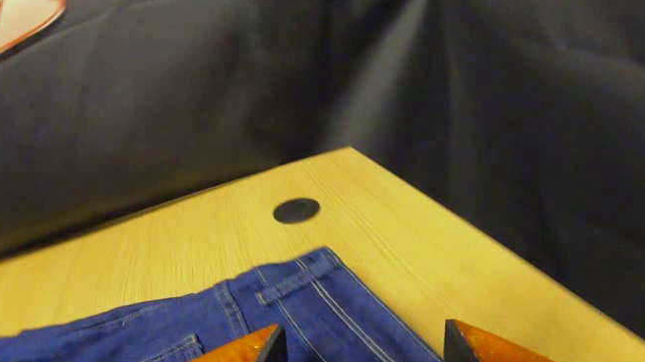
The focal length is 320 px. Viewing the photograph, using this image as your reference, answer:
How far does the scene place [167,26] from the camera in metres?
0.324

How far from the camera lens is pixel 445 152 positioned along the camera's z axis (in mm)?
655

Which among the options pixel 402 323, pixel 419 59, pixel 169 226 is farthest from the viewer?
pixel 419 59

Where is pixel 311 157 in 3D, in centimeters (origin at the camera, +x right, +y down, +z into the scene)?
(-1.9, -4.4, 52.8)

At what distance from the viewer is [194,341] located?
188 mm

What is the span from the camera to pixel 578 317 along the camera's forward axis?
0.159 m

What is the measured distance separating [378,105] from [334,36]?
0.170 metres

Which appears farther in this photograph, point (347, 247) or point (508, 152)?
point (508, 152)

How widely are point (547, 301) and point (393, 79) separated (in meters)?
0.492

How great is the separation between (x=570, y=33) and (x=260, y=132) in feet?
1.835

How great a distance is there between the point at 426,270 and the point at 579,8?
21.54 inches

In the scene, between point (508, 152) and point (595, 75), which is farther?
point (508, 152)

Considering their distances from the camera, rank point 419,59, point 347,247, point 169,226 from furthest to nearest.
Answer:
point 419,59
point 169,226
point 347,247

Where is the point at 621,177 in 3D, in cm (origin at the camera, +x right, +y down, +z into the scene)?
(51.4, -1.6, 36.1)

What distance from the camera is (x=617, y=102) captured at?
333 millimetres

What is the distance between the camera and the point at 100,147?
34.9cm

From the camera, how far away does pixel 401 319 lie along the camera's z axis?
18.9cm

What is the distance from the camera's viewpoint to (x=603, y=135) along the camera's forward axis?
1.232ft

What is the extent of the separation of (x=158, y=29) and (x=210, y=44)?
8.0 cm

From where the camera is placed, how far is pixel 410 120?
1.959 ft

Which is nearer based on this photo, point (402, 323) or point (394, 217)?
point (402, 323)

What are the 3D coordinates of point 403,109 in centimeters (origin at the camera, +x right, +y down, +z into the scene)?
(15.3, -15.9, 58.1)

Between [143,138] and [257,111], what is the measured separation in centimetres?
17.3
